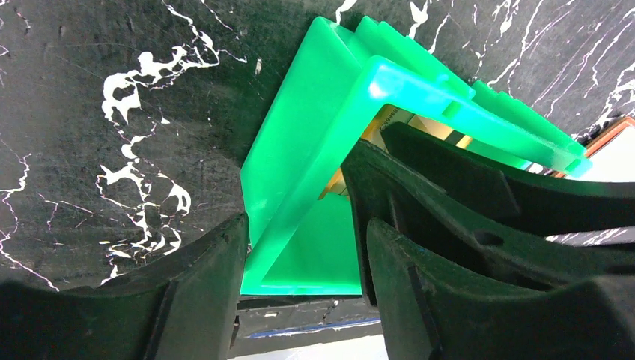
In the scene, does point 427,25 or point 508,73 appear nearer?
point 427,25

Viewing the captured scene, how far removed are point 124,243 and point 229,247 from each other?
0.151 metres

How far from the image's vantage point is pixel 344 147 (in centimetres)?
11.4

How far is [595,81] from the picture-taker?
0.230 meters

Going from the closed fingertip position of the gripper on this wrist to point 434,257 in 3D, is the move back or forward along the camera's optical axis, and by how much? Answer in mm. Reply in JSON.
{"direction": "back", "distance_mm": 55}

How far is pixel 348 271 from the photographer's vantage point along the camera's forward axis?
0.202 metres

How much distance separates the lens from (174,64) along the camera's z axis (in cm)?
14.9

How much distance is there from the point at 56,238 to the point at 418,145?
9.04 inches

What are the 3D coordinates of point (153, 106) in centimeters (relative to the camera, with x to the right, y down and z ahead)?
(-7.9, -3.8, 16.1)

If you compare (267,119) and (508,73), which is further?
(508,73)

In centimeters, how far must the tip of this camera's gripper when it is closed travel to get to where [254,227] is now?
3.1

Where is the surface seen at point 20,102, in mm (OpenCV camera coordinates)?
(-131, -36, 144)

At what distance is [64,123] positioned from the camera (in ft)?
0.510

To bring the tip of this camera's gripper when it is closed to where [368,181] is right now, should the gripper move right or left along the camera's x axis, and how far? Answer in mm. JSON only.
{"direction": "right", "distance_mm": 28}

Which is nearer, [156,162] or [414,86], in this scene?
[414,86]

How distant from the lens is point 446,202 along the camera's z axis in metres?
0.123

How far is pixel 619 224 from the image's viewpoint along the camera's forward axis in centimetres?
12.4

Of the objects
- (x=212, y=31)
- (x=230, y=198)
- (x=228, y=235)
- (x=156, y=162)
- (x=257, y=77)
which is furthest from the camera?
(x=230, y=198)

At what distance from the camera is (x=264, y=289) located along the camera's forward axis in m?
0.167

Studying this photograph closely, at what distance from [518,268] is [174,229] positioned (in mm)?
205

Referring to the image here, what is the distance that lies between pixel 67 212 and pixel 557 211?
0.258m

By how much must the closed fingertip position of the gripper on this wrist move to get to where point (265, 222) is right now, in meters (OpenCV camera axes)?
(-0.020, 0.001, 0.005)

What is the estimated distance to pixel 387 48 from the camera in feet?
0.456

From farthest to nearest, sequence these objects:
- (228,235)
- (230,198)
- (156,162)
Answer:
(230,198) > (156,162) > (228,235)

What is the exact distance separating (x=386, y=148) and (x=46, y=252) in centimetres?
22.9

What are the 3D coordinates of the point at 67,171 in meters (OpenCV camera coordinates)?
(-0.132, -0.006, 0.174)

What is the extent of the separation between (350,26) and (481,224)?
110 millimetres
